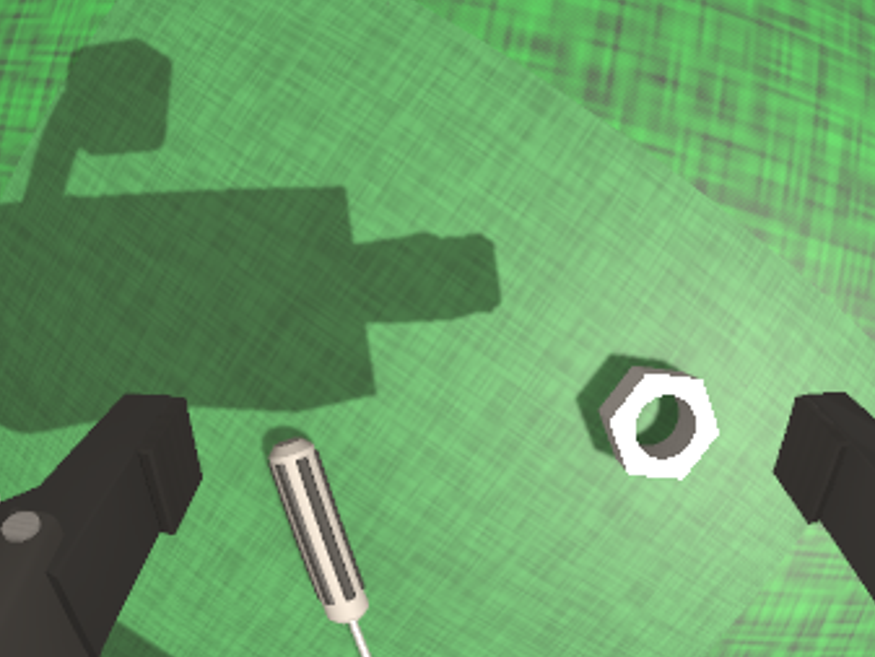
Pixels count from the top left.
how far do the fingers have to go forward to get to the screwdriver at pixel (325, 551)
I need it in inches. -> Along the gripper's pointing direction, the screwdriver at pixel (325, 551) lies ahead of the fingertips by 2.8 in.
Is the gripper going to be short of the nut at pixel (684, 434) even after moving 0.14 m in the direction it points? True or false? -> false
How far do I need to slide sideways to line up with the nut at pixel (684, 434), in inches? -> To line the gripper up with the nut at pixel (684, 434), it needs to move 2.8 in to the right.
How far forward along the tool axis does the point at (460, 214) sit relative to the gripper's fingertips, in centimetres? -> For the fingertips to be even with the point at (460, 214), the arm must advance 12.1 cm.
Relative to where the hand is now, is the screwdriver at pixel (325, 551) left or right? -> With the gripper as reference, the screwdriver at pixel (325, 551) sits to the left.
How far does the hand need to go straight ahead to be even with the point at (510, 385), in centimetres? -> Along where the gripper points, the separation between its tips and the point at (510, 385) is 10.2 cm.
